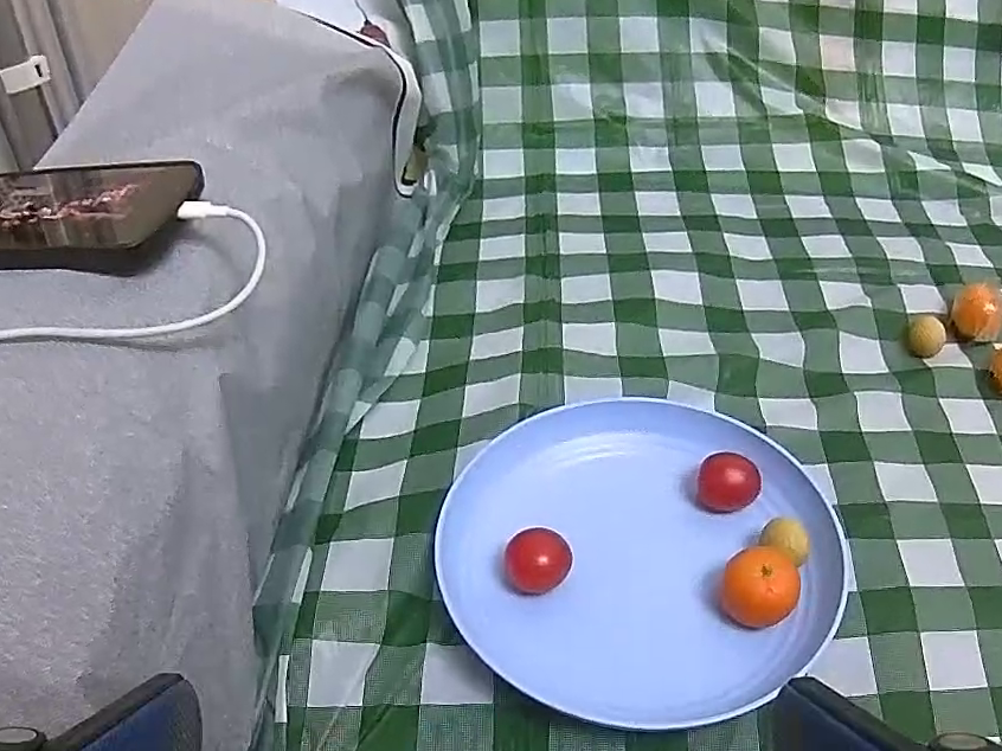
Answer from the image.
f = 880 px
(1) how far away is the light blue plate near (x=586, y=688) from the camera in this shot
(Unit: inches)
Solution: 15.1 inches
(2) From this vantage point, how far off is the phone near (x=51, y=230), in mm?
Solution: 361 millimeters
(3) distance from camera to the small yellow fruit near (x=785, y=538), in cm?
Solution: 41.2 centimeters
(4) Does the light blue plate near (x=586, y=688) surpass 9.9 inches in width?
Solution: nope
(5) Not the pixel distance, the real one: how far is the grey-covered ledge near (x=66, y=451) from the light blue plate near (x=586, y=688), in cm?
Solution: 24.1 centimeters
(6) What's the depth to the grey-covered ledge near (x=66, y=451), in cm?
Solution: 30.4 centimeters
